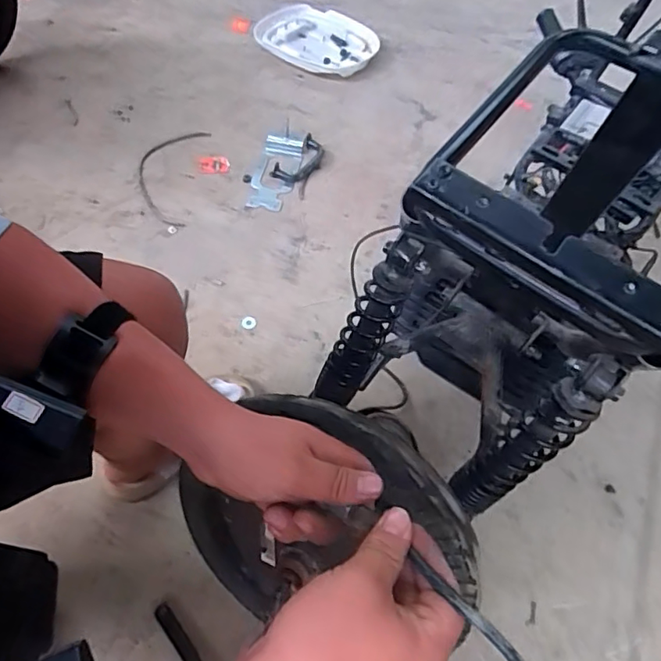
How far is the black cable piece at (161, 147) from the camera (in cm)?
128.9
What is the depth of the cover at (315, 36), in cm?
158.8
